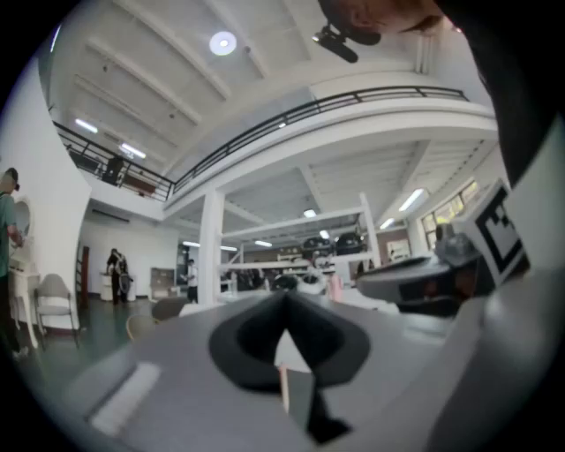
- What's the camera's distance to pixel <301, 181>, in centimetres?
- 235.5 centimetres
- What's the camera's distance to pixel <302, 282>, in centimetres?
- 130.7 centimetres
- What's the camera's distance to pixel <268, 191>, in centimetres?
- 258.5 centimetres
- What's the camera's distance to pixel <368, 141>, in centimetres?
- 119.9 centimetres
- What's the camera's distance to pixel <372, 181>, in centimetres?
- 232.9 centimetres
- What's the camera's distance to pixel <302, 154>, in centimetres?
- 142.8 centimetres
